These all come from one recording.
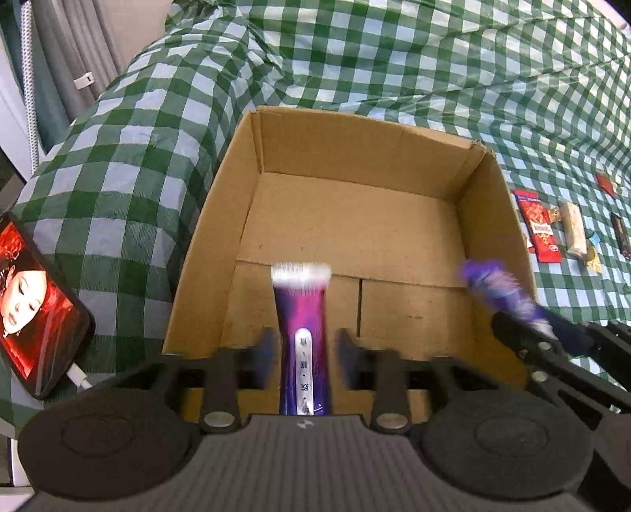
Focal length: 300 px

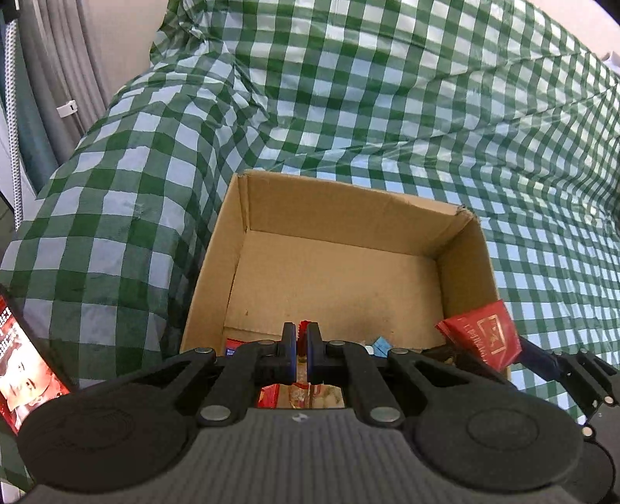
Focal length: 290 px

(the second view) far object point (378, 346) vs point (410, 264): point (410, 264)
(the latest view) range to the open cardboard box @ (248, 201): 319 mm
